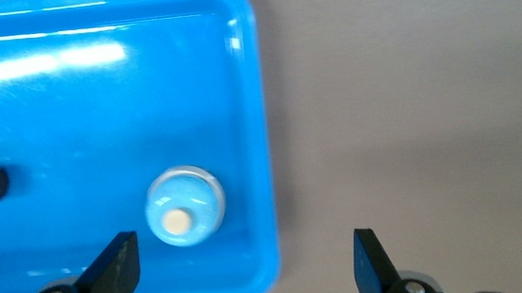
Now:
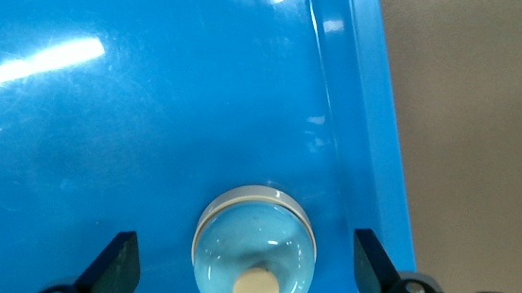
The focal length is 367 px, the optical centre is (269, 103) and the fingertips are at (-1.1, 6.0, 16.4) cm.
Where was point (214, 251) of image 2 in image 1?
[158, 199]
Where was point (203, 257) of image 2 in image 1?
[152, 201]
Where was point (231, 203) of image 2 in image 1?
[173, 174]
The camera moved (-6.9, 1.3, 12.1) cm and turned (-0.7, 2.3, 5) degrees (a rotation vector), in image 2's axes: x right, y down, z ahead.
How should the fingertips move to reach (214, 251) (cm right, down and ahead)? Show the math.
Same point in image 1: (158, 199)
Lens distortion: small
Without the rotation = (158, 199) rotated by (0.7, -2.3, -5) degrees = (151, 205)
Shift in x = 151 − 214 = -63 px
Pixels from centre = 151 − 269 = -118 px
Depth = (focal length × move right − pixels from centre × move ahead) / shift = (367 × (-6.9) − (-118) × 12.1) / (-63) = (-2532.3 − (-1427.8)) / (-63) = -1104.5 / (-63) = 17.5 cm
Right of the camera = (x − centre x) × depth / focal length = (214 − 269) × 17.5 / 367 = -2.6 cm
Down from the camera = (y − centre y) × depth / focal length = (251 − 103) × 17.5 / 367 = 7.1 cm
From the fingertips = (right, down, depth) − fingertips = (-2.6, 7.1, 17.5) − (-1.1, 6.0, 16.4) = (-1.5, 1.1, 1.1) cm
Between the fingers? maybe
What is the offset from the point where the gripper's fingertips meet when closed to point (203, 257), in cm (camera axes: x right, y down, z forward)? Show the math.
Same point in image 1: (152, 201)
Lens distortion: small
Without the rotation = (152, 201) rotated by (0.7, -2.3, -5) degrees = (145, 208)
Shift in x = 145 − 203 = -58 px
Pixels from centre = 145 − 269 = -124 px
Depth = (focal length × move right − pixels from centre × move ahead) / shift = (367 × (-6.9) − (-124) × 12.1) / (-58) = (-2532.3 − (-1500.4)) / (-58) = -1031.9 / (-58) = 17.8 cm
Right of the camera = (x − centre x) × depth / focal length = (203 − 269) × 17.8 / 367 = -3.2 cm
Down from the camera = (y − centre y) × depth / focal length = (257 − 103) × 17.8 / 367 = 7.5 cm
From the fingertips = (right, down, depth) − fingertips = (-3.2, 7.5, 17.8) − (-1.1, 6.0, 16.4) = (-2.1, 1.5, 1.4) cm
Between the fingers? maybe
